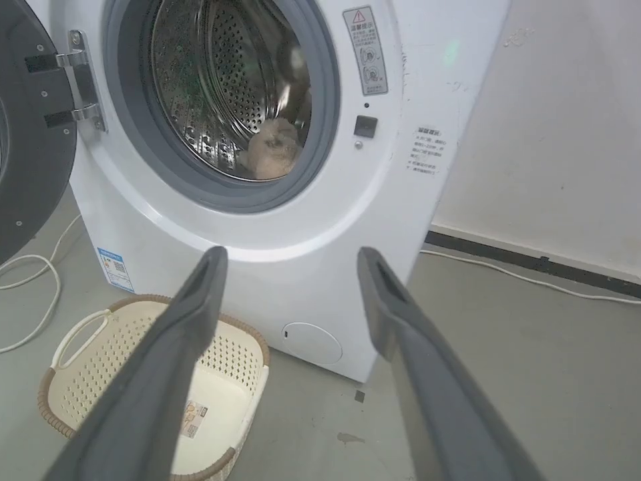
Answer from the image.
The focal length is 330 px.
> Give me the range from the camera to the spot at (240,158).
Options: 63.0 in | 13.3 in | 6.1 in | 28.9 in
28.9 in
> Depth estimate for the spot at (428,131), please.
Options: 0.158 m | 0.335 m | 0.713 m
0.335 m
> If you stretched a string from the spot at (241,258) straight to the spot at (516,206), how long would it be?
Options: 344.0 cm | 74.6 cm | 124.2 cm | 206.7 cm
74.6 cm
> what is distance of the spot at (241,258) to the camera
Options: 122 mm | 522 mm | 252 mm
522 mm
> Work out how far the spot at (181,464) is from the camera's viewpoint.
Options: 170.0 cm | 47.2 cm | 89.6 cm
47.2 cm
